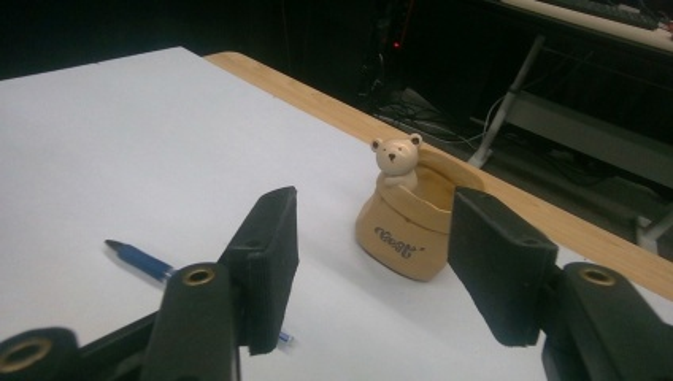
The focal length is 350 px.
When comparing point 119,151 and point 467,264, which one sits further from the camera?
point 119,151

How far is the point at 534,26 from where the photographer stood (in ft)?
3.003

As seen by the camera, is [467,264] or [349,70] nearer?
[467,264]

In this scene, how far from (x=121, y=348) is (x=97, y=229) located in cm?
24.8

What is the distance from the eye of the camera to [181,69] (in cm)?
47.5

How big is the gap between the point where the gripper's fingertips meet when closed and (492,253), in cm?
4.6

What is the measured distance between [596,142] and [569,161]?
1.607 feet

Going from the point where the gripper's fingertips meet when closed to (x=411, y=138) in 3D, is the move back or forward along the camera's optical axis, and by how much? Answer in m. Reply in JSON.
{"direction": "forward", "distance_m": 0.114}

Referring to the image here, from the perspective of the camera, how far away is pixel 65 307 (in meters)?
0.210

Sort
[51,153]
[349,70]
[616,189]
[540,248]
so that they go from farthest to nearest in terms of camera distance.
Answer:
[616,189]
[349,70]
[51,153]
[540,248]

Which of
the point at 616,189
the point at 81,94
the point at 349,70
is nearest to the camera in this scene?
the point at 81,94

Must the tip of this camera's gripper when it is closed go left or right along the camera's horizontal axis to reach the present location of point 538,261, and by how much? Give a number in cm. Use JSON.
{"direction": "right", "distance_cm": 3.0}

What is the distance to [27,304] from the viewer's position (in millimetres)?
207

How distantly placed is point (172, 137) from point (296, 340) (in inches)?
9.91

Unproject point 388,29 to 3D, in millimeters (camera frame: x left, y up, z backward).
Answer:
(-272, 860, -1837)

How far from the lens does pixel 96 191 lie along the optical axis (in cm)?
28.4

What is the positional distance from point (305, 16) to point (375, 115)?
734 millimetres

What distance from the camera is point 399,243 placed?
0.248 metres

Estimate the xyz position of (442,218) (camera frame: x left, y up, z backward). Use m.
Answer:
(-0.068, -0.018, -0.225)

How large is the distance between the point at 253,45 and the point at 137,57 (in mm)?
896

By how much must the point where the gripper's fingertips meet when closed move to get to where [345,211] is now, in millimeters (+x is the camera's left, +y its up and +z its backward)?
(1, -13, -206)

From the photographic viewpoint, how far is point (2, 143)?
306mm

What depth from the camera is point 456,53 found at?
1.647 metres

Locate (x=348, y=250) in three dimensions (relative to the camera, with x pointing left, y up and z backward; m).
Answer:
(-0.009, -0.049, -0.284)

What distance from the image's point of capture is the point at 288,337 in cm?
21.4

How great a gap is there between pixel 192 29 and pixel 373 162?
3.203 ft

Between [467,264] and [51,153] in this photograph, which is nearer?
[467,264]
